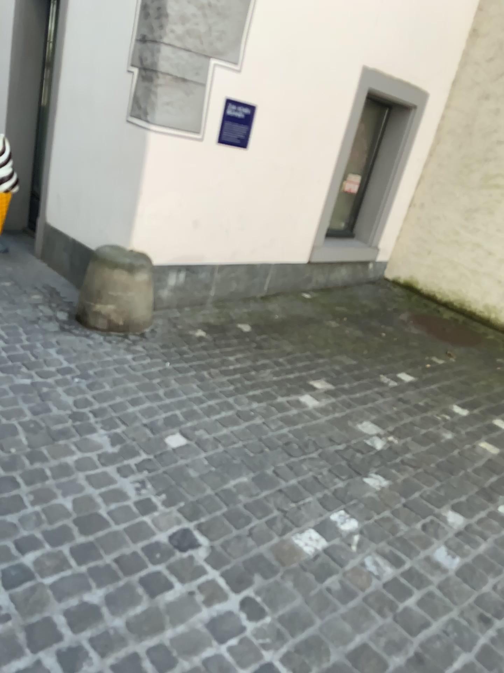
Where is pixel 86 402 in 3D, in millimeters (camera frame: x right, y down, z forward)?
(-786, 319, 2586)

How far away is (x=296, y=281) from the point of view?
4.94 m

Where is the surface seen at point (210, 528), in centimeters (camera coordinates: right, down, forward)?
(-15, 69, 196)

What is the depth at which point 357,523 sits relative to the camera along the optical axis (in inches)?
83.2

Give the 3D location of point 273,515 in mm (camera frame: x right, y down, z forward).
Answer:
(75, 684, 2078)

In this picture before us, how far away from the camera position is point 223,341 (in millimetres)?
3551

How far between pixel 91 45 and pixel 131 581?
3.55 m

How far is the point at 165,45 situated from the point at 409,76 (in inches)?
97.5

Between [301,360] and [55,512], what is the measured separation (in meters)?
1.97

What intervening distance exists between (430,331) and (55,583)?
12.4ft

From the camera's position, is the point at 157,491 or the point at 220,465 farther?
the point at 220,465

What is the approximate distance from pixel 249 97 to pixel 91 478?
2647 mm

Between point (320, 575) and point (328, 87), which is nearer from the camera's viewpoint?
point (320, 575)

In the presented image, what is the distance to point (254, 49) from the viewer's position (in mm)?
3480

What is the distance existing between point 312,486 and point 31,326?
2011 millimetres

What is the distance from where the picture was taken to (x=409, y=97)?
484cm

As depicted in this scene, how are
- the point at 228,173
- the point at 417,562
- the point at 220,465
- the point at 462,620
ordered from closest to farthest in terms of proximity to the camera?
the point at 462,620, the point at 417,562, the point at 220,465, the point at 228,173

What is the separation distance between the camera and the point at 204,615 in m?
1.61

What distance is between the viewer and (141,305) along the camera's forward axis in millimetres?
3418

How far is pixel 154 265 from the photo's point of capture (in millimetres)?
3572

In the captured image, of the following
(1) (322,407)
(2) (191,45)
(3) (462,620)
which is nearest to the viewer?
(3) (462,620)

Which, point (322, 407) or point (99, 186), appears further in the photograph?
point (99, 186)

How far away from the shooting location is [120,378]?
286 centimetres
